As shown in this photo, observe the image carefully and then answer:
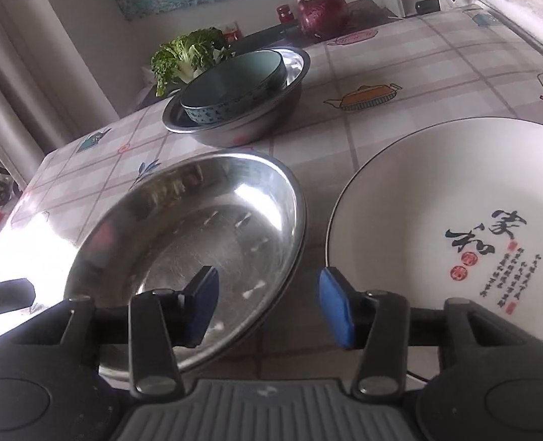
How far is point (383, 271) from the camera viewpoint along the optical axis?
0.197m

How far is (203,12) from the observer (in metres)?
1.855

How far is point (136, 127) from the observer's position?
1.728 feet

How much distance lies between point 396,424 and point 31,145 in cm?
179.1

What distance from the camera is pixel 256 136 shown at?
35.8cm

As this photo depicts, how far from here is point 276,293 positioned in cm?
19.0

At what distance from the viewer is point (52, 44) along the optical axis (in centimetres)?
140.2

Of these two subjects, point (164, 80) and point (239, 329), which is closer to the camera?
point (239, 329)

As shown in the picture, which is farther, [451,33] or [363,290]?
[451,33]

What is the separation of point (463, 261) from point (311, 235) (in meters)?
0.105

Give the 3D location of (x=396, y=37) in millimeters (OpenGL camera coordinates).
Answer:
(164, 235, -427)

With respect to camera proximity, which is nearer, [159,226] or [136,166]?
[159,226]

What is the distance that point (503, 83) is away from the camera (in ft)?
0.944

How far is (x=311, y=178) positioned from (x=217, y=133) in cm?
9.8

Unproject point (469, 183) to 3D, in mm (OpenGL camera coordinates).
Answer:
(131, 22, -223)

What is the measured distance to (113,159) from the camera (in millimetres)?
476

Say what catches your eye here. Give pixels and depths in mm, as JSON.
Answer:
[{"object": "white plate", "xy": [488, 203], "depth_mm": 207}]

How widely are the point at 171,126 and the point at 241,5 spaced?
6.014 ft
